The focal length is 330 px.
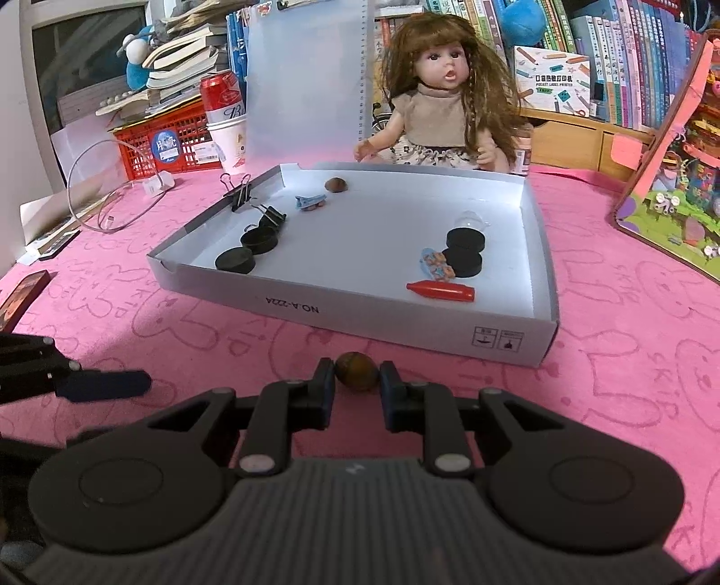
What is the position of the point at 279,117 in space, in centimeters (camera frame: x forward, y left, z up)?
(46.7, 11.8, 26.3)

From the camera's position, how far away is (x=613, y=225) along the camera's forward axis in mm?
286

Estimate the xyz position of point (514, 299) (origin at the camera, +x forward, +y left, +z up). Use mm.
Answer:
(213, -109, -9)

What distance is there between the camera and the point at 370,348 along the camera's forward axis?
0.637ft

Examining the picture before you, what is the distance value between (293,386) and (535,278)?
189mm

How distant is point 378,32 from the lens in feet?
1.28

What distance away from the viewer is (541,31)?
0.32 m

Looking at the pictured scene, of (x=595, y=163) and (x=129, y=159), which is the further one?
(x=129, y=159)

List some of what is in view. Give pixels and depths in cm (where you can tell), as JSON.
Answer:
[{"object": "upright clear clipboard", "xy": [306, 81]}, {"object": "doll", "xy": [443, 104], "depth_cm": 36.6}, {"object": "cable", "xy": [104, 179]}, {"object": "small brown nut", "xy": [357, 369], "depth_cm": 14.5}, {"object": "red basket", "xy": [157, 139], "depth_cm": 60.0}, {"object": "white box", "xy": [360, 310], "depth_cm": 18.5}]

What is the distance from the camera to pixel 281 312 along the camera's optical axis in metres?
0.21

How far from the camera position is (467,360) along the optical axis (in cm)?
17.9

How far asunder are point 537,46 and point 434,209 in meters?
0.35

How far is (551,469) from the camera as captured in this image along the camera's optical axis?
4.8cm

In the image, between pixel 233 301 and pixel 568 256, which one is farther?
pixel 568 256

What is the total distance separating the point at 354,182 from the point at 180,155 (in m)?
0.46

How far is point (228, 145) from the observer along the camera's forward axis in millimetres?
495

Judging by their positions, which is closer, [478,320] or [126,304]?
[478,320]

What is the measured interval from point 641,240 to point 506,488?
0.36 m
